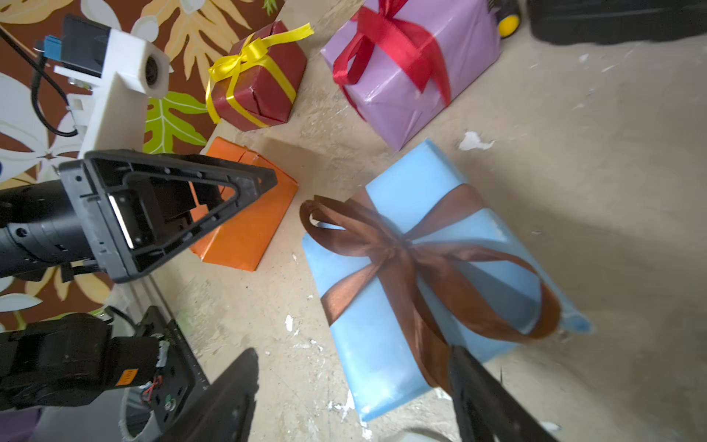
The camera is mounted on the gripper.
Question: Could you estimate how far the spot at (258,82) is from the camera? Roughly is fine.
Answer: 0.37 meters

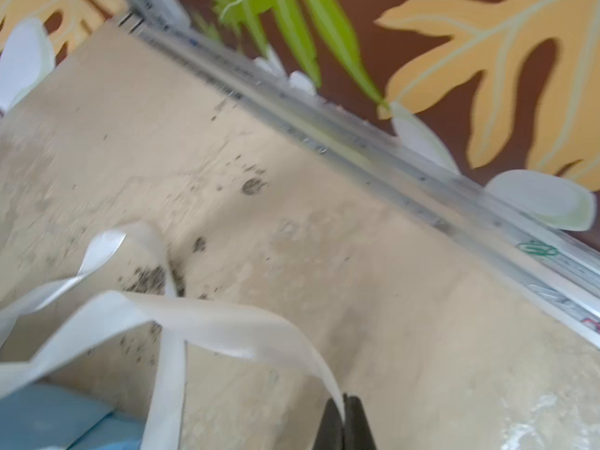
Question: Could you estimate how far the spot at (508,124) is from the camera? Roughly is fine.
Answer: 0.18 meters

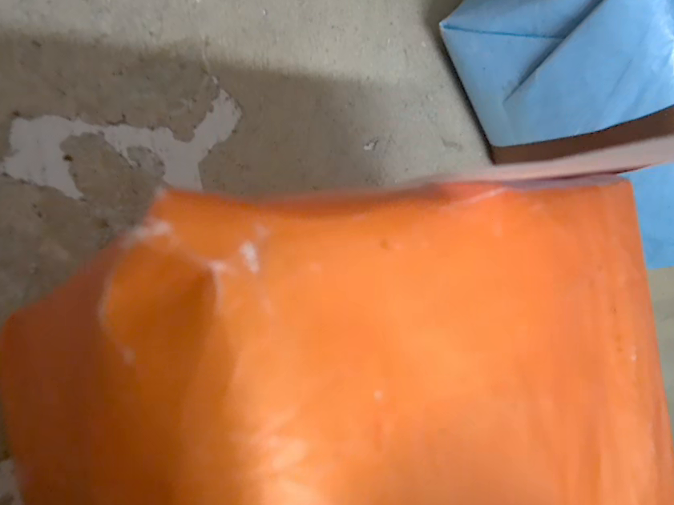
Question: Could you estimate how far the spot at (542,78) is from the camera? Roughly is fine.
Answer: 0.22 meters

